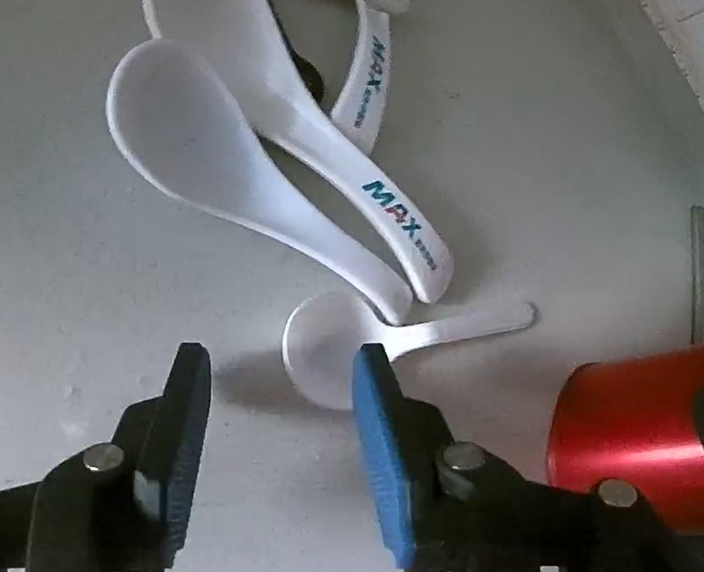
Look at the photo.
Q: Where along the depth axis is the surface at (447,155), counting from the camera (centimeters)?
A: 19.5
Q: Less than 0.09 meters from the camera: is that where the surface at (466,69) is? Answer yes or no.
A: no
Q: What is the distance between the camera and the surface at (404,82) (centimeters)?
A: 18.8
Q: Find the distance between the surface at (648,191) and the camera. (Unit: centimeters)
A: 34.8
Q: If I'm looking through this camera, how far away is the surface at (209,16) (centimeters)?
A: 11.6
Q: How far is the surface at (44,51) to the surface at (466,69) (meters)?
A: 0.174
